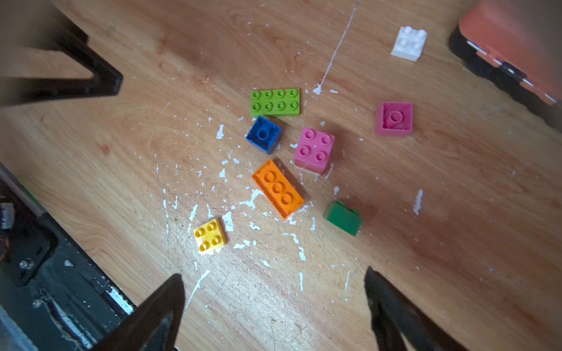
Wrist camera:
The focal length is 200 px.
In a horizontally flipped copy of this photo, is the yellow brick at (209, 235) to the right or left of the pink brick at (313, 151)?
Answer:
right
Which side of the yellow brick at (209, 235), right or left from the camera's view, can a gripper come in from sideways with no risk of bumping the pink brick at (313, 151)?
Answer:
left
